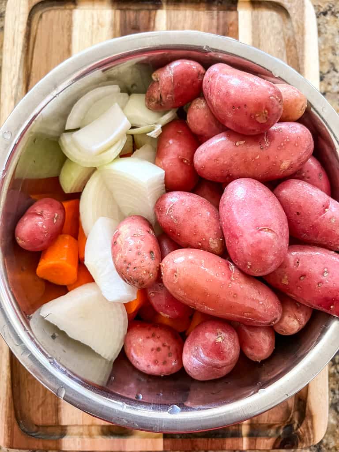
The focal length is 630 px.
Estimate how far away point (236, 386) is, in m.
0.421
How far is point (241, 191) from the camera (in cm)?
39.2
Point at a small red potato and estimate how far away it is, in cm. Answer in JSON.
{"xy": [219, 287], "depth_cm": 38.8}
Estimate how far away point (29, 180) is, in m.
0.439
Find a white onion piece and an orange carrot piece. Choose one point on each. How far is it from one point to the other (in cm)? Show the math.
White onion piece: pixel (90, 319), depth ~ 43.4 cm
Orange carrot piece: pixel (59, 261), depth ~ 43.2 cm
Difference in the image plane ~ 4.5 cm
Depth difference = 43.4 - 43.2 = 0.2 cm
Distance = sqrt(difference in the image plane**2 + depth difference**2) = sqrt(4.5**2 + 0.2**2) = 4.5 cm
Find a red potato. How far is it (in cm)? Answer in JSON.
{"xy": [254, 154], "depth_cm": 40.2}
